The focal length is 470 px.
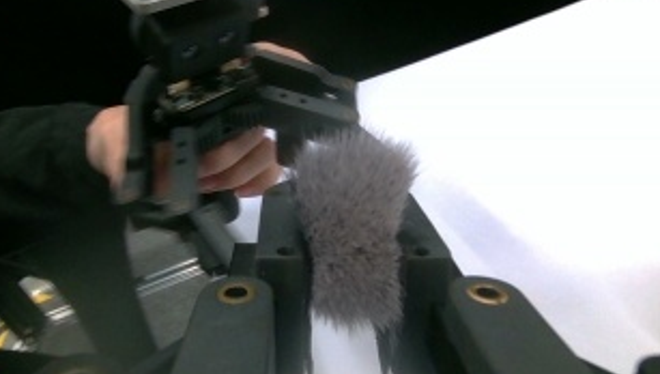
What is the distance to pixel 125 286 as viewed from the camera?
0.459 metres

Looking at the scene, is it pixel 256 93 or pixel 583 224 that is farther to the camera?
pixel 583 224

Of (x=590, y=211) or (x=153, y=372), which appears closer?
(x=153, y=372)

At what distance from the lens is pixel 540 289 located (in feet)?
0.834

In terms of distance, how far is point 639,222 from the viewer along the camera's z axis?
273 millimetres

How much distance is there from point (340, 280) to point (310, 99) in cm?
15.7

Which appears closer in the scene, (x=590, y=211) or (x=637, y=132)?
(x=590, y=211)

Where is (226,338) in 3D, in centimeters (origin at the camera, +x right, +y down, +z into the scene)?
(-1.3, 2.0, 6.0)

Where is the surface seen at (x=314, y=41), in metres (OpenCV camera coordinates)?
(-0.029, -0.258, 0.832)

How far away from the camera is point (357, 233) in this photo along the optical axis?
81 mm

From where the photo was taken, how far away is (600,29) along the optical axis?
0.481 m

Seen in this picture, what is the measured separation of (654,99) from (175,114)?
1.137 feet

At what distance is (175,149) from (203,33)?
0.178 feet

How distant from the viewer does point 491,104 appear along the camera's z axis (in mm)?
421

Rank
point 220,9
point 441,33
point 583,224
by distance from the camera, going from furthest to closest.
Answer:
point 441,33 > point 583,224 > point 220,9

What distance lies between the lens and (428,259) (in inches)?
2.92

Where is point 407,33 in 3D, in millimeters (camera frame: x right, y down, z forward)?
(138, -279, 862)

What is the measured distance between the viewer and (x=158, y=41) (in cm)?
19.9

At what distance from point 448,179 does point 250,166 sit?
15.9 centimetres

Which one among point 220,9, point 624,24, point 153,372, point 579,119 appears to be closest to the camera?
point 153,372

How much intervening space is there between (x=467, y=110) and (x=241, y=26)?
26.1cm

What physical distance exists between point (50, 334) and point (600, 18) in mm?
1535

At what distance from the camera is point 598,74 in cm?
41.3
